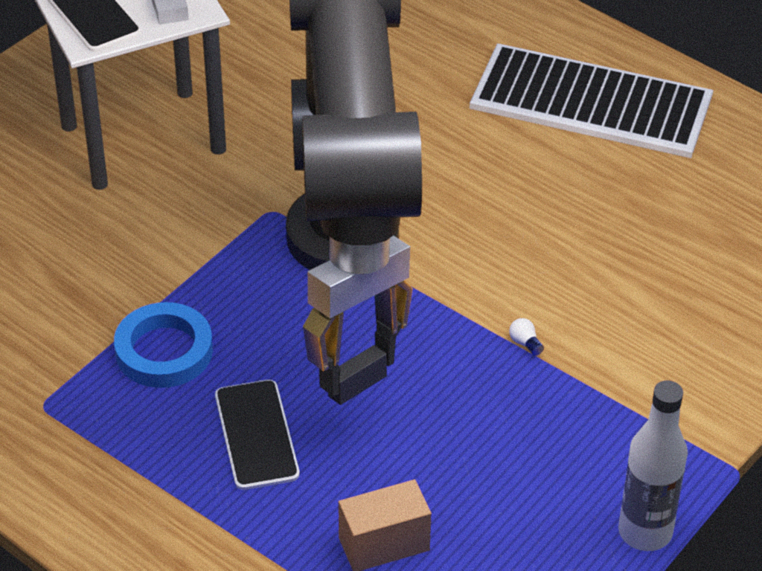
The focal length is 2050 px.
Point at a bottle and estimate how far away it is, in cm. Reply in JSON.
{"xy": [655, 473], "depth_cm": 213.7}
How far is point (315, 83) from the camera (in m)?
2.121
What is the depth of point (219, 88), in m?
2.591
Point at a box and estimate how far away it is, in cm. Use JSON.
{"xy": [384, 526], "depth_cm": 217.0}
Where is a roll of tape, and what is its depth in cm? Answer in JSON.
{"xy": [169, 369], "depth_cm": 237.8}
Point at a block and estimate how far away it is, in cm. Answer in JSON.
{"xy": [361, 373], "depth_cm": 223.4}
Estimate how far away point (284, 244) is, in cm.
255.6
